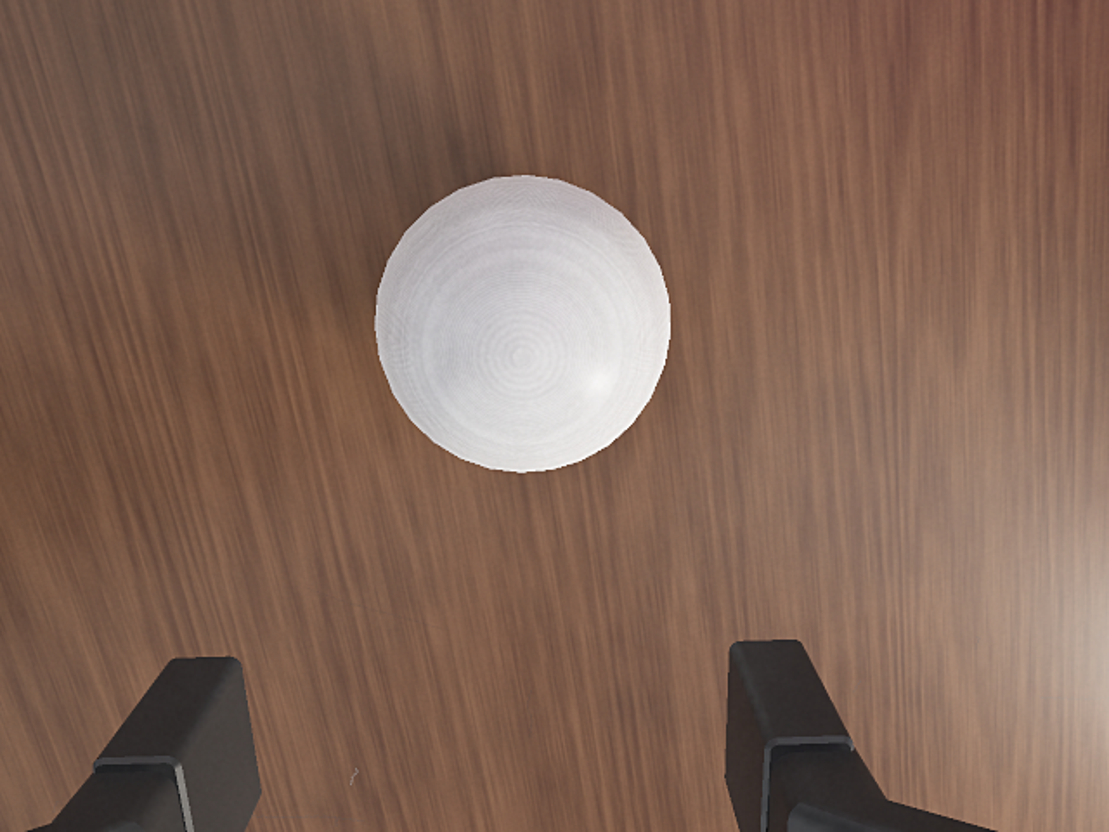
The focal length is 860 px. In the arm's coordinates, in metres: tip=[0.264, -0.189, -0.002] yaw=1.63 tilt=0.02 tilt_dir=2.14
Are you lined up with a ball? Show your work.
Ball: at (522, 323)
Where the gripper would land: (508, 467)
Error right in the picture ≈ 0.007 m
Error up in the picture ≈ 0.046 m
Picture right, in the arm's axes = (cos(yaw), sin(yaw)) = (cos(1.63), sin(1.63)) = (-0.059, 0.998)
Picture up, in the arm's axes = (-sin(yaw), cos(yaw)) = (-0.998, -0.059)
Move = error right * picture right + error up * picture up = 0.007 * (-0.059, 0.998) + 0.046 * (-0.998, -0.059) = (-0.046, 0.004) m
Goal = tip + move = (0.264, -0.189) + (-0.046, 0.004) = (0.218, -0.185) m
Length of the move = sqrt((-0.046)^2 + 0.004^2) = 0.046 m
Lined up (within 0.02 m)? 0.046 >= 0.02, so no
